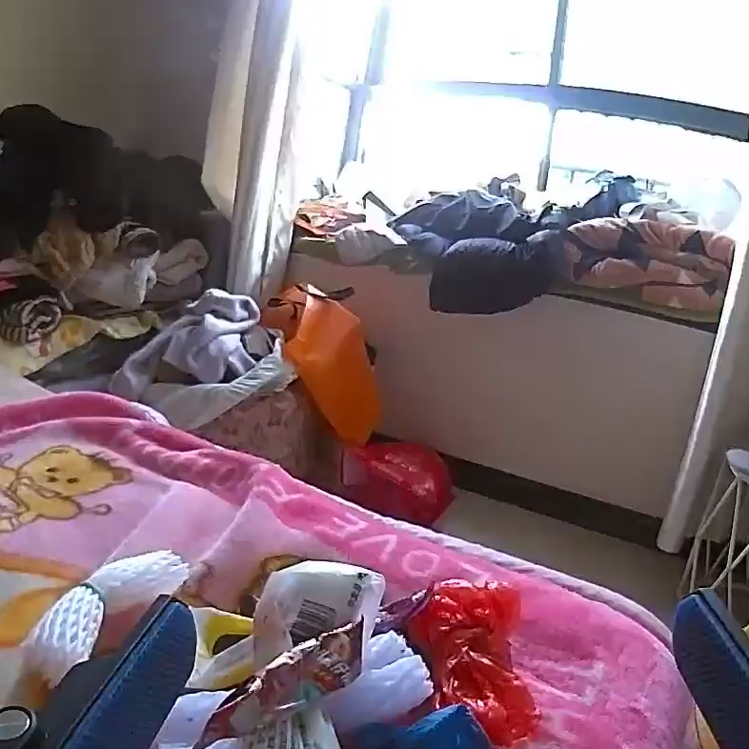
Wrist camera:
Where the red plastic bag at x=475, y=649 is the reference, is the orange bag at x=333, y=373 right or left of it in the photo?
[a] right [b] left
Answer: [b]
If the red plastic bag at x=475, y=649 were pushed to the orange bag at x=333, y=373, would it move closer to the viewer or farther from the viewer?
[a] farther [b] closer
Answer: [a]
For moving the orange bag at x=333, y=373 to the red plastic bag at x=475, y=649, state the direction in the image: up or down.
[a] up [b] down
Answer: [b]
